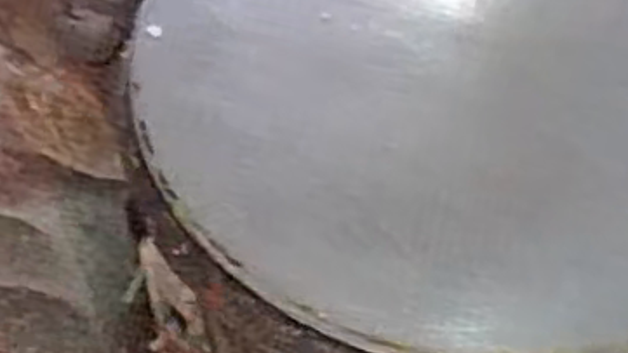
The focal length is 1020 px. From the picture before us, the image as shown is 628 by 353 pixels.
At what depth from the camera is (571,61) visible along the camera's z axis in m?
0.597

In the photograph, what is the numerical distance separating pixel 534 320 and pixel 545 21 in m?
0.204

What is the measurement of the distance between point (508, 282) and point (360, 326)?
8.1 centimetres

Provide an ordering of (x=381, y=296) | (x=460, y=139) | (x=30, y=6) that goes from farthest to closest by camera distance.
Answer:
(x=30, y=6) → (x=460, y=139) → (x=381, y=296)

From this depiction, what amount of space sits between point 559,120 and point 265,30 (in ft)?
0.596

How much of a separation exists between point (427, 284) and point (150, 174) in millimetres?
164

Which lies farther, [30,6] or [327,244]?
[30,6]

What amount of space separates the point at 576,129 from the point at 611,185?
0.128 feet

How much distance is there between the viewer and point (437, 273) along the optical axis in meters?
0.519

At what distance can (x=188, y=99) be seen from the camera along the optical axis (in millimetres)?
581

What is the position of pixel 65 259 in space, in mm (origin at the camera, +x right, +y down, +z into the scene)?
(-295, 99, 1220)

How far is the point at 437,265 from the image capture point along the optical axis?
52.1 cm

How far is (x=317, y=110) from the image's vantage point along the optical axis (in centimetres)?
57.4

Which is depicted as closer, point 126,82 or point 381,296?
point 381,296

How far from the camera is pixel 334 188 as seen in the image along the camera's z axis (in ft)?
1.790

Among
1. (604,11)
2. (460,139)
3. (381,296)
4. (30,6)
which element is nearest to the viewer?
(381,296)

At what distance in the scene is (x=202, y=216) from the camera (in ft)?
1.752

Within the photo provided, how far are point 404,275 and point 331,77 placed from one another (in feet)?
0.436

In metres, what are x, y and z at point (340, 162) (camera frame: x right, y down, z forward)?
(0.014, -0.008, 0.556)

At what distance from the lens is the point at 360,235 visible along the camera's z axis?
52.9 cm

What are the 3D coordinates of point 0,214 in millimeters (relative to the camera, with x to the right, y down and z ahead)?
(-357, 43, 1173)

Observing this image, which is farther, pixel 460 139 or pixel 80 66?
pixel 80 66

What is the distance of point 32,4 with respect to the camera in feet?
2.788
